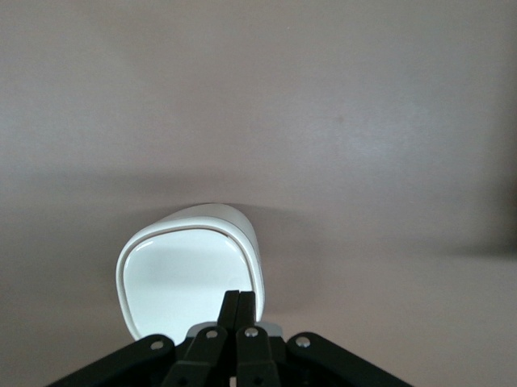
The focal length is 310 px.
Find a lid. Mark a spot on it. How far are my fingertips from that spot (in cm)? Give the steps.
Where the fingertips would meet: at (242, 300), depth ≈ 15.5 cm
Lid: at (183, 276), depth ≈ 28.2 cm
Ahead = object depth − fingertip depth = 28.2 − 15.5 = 12.7 cm
Right of the fingertips ≈ -6.1 cm
Down from the fingertips ≈ 2.2 cm
Total distance = √(ahead² + right² + down²) = √(12.7² + (-6.1)² + 2.2²) = 14.3 cm
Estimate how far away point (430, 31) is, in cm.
37.0
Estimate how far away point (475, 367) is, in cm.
43.7
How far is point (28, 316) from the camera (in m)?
0.42
